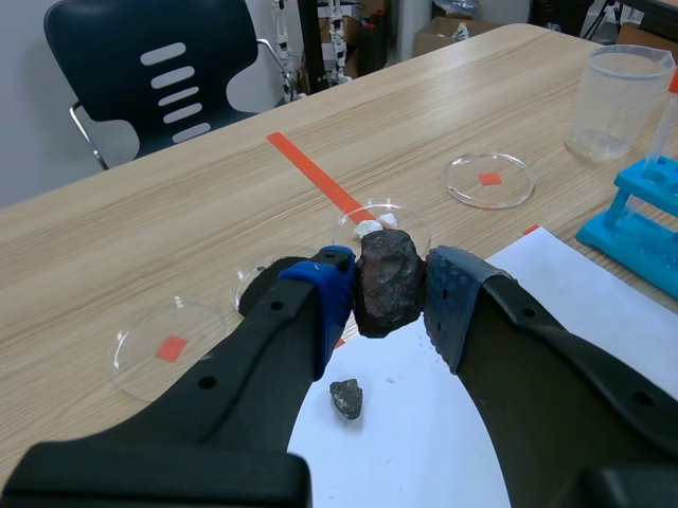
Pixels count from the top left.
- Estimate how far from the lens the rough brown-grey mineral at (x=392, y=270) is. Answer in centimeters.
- In this image, the depth of the rough brown-grey mineral at (x=392, y=270) is roughly 12.9 cm.
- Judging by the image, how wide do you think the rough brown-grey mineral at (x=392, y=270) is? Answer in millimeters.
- The rough brown-grey mineral at (x=392, y=270) has a width of 22 mm.
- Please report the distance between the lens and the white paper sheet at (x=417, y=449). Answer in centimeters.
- From where the picture was taken, the white paper sheet at (x=417, y=449) is about 25.7 cm away.
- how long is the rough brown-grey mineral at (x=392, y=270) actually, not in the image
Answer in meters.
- In real life, the rough brown-grey mineral at (x=392, y=270) is about 0.033 m long.
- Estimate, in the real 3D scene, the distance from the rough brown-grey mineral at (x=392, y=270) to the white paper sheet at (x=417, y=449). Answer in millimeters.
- The Euclidean distance from the rough brown-grey mineral at (x=392, y=270) to the white paper sheet at (x=417, y=449) measures 174 mm.
